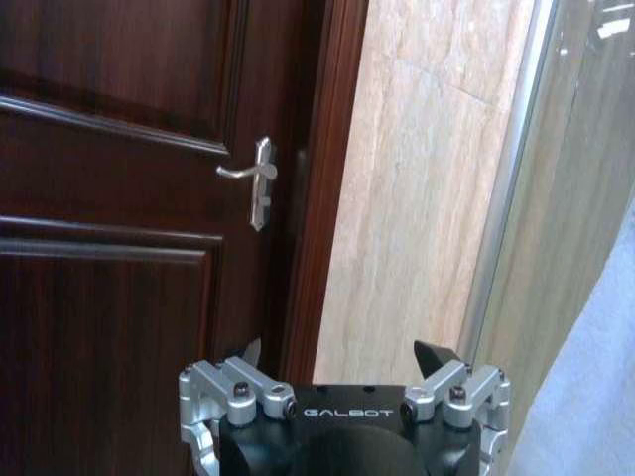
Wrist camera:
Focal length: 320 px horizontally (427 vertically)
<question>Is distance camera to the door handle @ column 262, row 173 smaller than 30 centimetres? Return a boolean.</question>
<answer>false</answer>
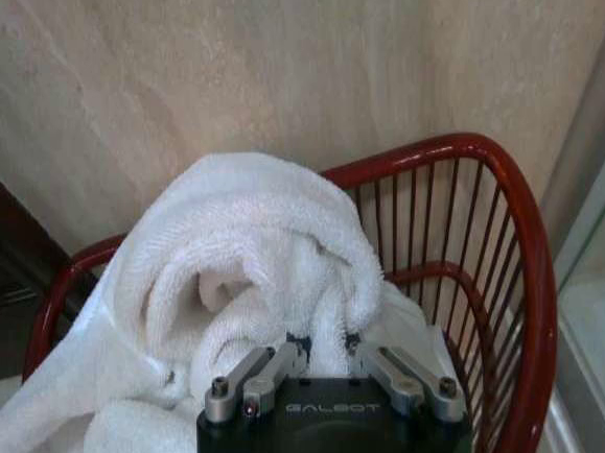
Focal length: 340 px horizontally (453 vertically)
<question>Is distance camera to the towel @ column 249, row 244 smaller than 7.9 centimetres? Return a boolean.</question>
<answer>false</answer>
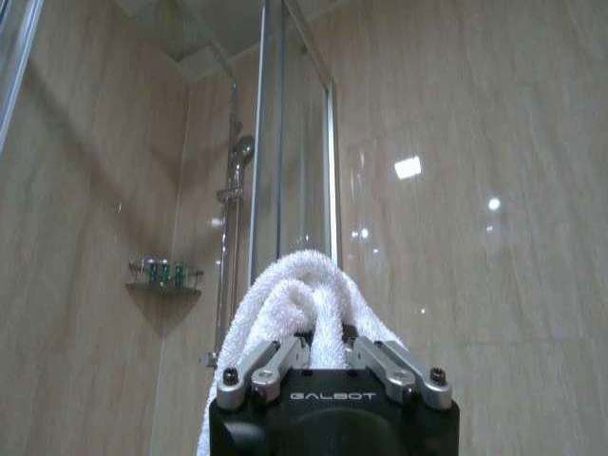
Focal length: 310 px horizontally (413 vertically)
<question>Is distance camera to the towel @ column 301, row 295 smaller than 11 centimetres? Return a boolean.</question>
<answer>false</answer>
